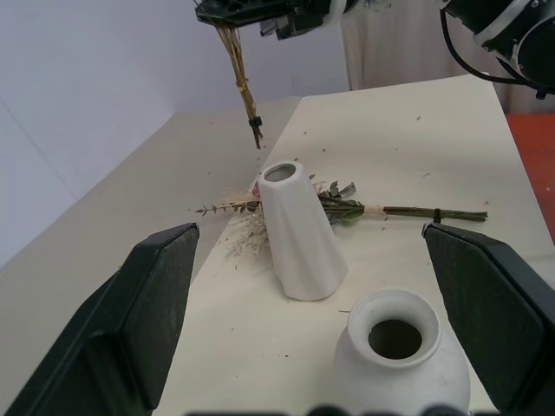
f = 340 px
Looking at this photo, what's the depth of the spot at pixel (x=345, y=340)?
7.4 inches
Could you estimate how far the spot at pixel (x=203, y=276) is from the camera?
16.6 inches
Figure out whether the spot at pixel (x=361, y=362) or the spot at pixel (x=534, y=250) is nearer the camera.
the spot at pixel (x=361, y=362)
